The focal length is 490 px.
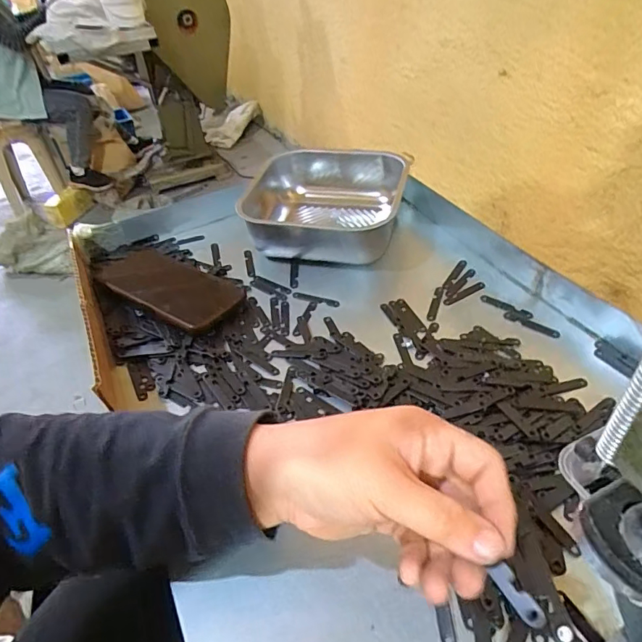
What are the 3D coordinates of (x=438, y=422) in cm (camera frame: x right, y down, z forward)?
(6.1, 5.2, 25.1)

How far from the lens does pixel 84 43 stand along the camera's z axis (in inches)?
70.07

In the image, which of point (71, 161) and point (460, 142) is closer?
point (460, 142)

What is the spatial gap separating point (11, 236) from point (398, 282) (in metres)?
2.123

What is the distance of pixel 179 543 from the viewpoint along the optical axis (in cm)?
27.3

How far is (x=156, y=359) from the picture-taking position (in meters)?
0.448

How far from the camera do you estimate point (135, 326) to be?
481 mm

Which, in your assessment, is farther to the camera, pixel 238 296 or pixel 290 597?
pixel 238 296

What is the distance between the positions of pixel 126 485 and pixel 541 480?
10.39 inches

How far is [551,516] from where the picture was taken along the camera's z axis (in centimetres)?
31.4

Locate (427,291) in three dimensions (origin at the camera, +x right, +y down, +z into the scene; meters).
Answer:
(0.109, -0.030, 0.501)

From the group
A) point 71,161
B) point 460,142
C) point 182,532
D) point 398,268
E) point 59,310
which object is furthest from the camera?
point 71,161

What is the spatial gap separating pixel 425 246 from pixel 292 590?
0.396 meters

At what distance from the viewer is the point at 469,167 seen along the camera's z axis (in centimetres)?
158.7

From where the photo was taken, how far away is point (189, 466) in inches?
10.25

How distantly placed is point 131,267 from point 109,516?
14.40 inches

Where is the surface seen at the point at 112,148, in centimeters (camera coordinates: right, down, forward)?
(-104.3, -86.2, 243.4)

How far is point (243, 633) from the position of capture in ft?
0.912

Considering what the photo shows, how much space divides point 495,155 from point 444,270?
3.708ft

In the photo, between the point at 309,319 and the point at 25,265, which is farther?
the point at 25,265

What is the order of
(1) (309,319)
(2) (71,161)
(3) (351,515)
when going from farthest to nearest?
(2) (71,161)
(1) (309,319)
(3) (351,515)

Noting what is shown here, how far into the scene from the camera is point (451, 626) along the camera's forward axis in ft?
0.890

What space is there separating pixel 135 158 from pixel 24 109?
1.929ft
